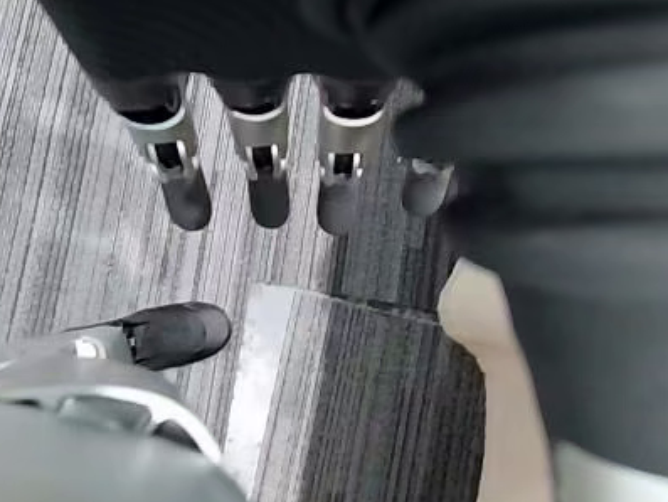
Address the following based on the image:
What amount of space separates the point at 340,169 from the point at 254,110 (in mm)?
33

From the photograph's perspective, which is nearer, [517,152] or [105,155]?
[517,152]

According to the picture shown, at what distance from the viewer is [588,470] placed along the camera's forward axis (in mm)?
68

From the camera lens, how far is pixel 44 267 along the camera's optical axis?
0.489 m

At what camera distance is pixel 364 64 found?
8.7cm

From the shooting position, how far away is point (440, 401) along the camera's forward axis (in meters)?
0.612

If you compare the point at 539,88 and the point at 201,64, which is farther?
the point at 201,64

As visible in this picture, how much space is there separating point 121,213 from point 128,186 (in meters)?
0.029

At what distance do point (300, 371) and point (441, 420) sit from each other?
0.597 feet

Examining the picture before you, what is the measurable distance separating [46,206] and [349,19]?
0.517 m

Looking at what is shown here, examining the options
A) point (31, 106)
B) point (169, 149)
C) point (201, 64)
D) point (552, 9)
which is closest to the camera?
point (552, 9)

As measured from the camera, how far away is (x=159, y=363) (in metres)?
0.492

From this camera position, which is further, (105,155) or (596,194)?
(105,155)

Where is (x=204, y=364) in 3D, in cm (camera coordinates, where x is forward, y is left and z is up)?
(53.4, 13.9, -12.2)

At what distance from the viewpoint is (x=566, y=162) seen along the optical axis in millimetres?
55

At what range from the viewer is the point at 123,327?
18.94 inches

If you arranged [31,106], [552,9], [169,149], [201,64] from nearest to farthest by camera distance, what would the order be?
[552,9]
[201,64]
[169,149]
[31,106]

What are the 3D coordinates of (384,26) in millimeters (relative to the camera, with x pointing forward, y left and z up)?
(63, -6, 27)

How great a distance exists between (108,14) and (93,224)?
48.2 cm

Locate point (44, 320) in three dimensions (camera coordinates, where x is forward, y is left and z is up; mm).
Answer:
(488, 292, -70)

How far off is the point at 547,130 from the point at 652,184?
1.1 centimetres

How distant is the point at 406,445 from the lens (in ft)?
1.963

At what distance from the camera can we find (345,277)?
58.3 centimetres
